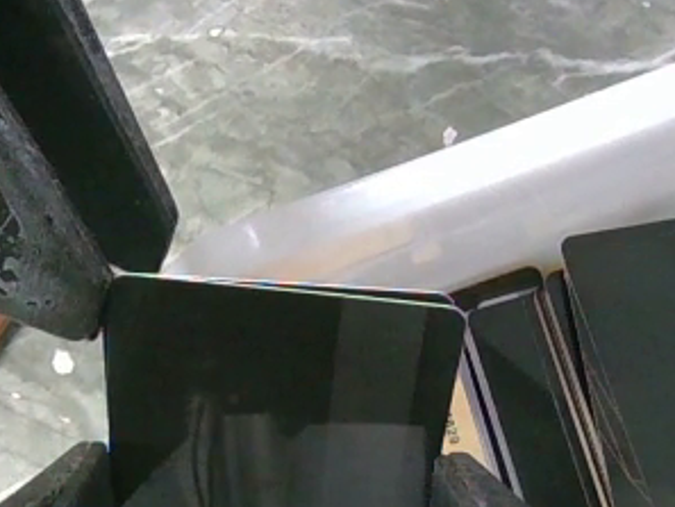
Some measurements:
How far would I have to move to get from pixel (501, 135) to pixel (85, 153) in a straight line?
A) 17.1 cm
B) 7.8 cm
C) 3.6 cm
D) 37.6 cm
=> B
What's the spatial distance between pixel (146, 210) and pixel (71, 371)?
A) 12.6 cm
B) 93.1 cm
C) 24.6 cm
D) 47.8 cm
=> A
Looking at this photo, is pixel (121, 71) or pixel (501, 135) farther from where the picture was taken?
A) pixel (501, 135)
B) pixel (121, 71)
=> B
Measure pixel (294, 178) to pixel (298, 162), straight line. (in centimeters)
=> 0.5 cm
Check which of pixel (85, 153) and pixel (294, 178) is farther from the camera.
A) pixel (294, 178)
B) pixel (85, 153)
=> A
